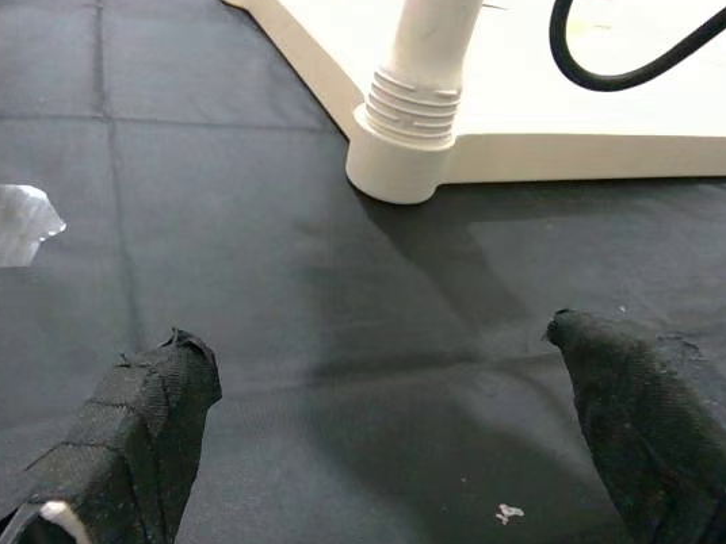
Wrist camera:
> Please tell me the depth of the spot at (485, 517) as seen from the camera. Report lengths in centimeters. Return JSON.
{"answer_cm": 19.2}
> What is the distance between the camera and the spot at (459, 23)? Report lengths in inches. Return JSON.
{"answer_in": 10.3}
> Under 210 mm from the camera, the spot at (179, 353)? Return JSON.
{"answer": true}
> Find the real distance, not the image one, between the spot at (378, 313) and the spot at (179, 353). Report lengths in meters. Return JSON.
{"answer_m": 0.174}
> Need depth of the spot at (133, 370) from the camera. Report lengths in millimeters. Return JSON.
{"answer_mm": 81}
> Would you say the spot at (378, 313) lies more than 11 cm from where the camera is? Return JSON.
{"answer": true}
